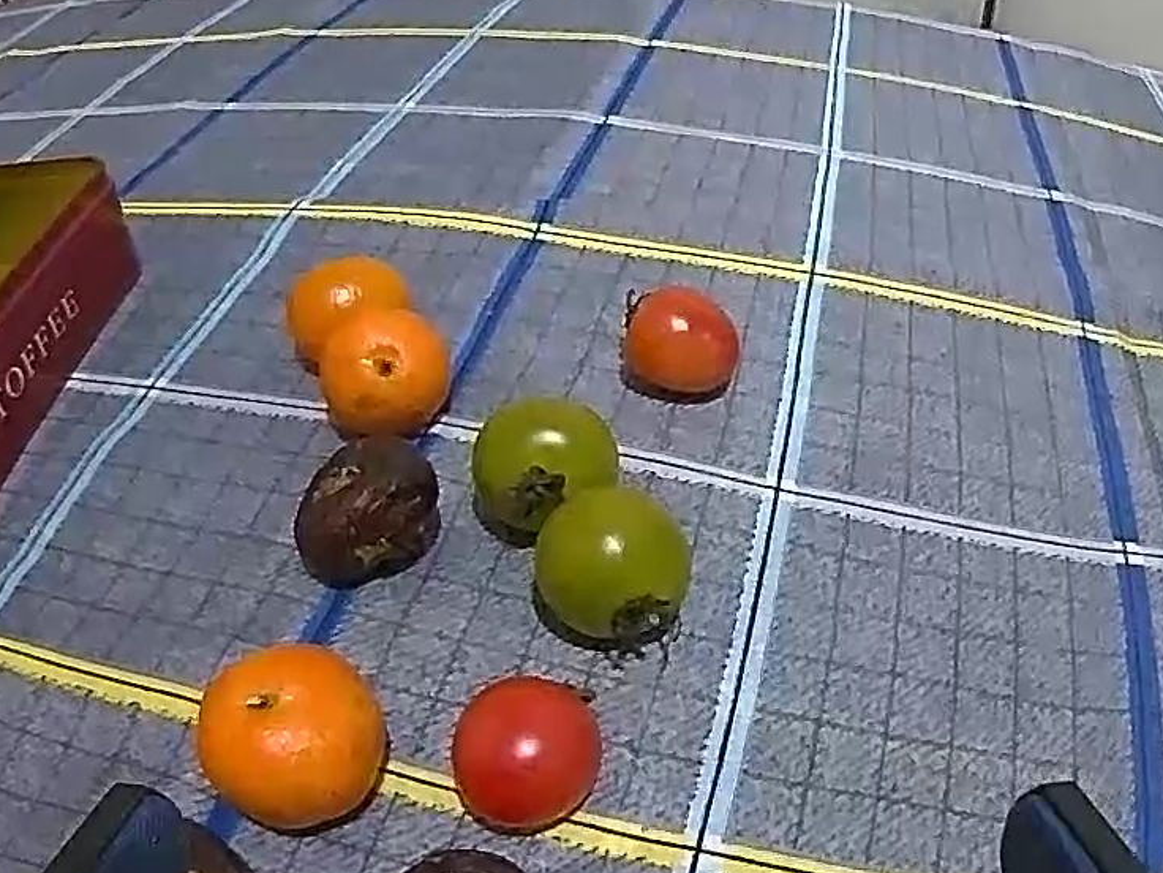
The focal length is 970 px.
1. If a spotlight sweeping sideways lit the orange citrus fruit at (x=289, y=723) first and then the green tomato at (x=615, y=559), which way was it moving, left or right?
right
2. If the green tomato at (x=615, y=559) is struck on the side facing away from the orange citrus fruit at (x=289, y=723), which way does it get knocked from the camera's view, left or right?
left
